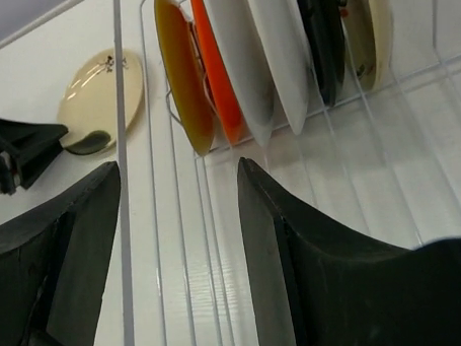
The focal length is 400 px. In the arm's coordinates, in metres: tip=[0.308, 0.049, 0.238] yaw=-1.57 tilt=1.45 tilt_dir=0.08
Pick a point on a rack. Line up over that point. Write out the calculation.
Rack: at (407, 161)
Spot straight below the gripper: (342, 263)
Gap right in the image ≈ 0.064 m
Gap up in the image ≈ 0.066 m
Image right, in the arm's axes = (cos(yaw), sin(yaw)) = (cos(-1.57), sin(-1.57)) = (0.001, -1.000)
Image up, in the arm's axes = (-sin(yaw), cos(yaw)) = (1.000, 0.001)
Move = gap right * image right + gap up * image up = 0.064 * (0.001, -1.000) + 0.066 * (1.000, 0.001) = (0.066, -0.064) m
Goal = tip + move = (0.308, 0.049) + (0.066, -0.064) = (0.374, -0.015) m
Length of the move = sqrt(0.066^2 + (-0.064)^2) = 0.092 m
Already lined up (within 0.02 m)? 0.092 >= 0.02, so no
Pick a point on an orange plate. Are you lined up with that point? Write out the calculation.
Orange plate: at (173, 27)
Spot straight below the gripper: (342, 263)
Gap right in the image ≈ -0.052 m
Gap up in the image ≈ 0.150 m
Image right, in the arm's axes = (cos(yaw), sin(yaw)) = (cos(-1.57), sin(-1.57)) = (0.001, -1.000)
Image up, in the arm's axes = (-sin(yaw), cos(yaw)) = (1.000, 0.001)
Move = gap right * image right + gap up * image up = -0.052 * (0.001, -1.000) + 0.150 * (1.000, 0.001) = (0.150, 0.052) m
Goal = tip + move = (0.308, 0.049) + (0.150, 0.052) = (0.458, 0.101) m
Length of the move = sqrt(0.150^2 + 0.052^2) = 0.159 m
Lined up (within 0.02 m)? 0.159 >= 0.02, so no
